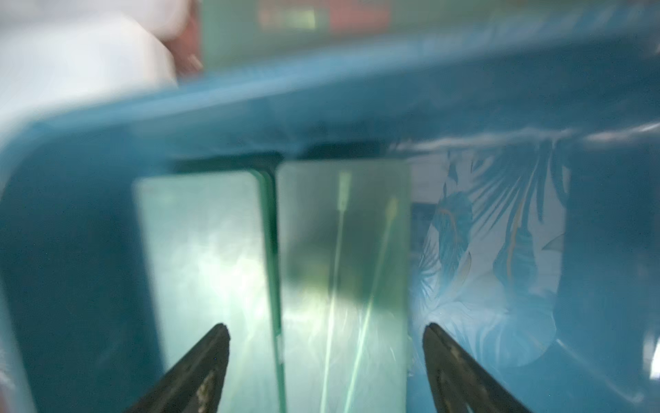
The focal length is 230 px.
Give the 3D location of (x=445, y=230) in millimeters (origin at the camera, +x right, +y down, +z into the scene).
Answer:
(78, 16, 148)

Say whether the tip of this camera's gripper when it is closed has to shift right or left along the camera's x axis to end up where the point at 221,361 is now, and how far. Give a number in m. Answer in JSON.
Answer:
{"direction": "left", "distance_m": 0.040}

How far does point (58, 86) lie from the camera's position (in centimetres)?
14.0

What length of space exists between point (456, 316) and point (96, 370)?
0.21 m

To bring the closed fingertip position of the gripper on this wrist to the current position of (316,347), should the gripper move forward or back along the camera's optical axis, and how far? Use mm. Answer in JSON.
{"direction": "forward", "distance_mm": 37}

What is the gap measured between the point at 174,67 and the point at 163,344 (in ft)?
0.53

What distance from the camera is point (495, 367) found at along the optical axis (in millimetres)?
156

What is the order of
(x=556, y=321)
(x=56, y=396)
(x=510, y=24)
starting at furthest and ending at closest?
(x=556, y=321)
(x=56, y=396)
(x=510, y=24)

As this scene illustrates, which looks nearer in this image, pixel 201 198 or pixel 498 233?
pixel 201 198

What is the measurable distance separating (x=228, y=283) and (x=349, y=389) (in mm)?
90

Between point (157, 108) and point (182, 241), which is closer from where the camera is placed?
point (157, 108)

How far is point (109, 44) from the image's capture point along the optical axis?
0.426ft

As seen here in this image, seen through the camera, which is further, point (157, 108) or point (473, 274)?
point (473, 274)

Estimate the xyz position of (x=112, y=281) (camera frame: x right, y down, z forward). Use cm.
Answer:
(-12.4, 4.3, 13.5)

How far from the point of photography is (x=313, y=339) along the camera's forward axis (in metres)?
0.13

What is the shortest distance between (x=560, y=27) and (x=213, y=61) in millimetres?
141

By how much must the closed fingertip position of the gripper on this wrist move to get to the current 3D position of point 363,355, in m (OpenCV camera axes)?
(0.021, 0.029, 0.035)

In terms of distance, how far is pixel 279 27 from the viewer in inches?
4.69

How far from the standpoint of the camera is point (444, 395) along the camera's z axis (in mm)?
81

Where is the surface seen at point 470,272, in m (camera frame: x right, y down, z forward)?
(0.095, 0.042, 0.150)

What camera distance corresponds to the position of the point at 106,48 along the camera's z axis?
131mm

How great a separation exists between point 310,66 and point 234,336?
5.40 inches

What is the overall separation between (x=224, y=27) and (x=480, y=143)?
0.506ft

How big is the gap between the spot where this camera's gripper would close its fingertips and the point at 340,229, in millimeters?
47

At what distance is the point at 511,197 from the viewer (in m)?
0.14

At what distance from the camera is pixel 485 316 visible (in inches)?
6.00

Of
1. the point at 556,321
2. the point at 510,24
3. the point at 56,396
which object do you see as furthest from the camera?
the point at 556,321
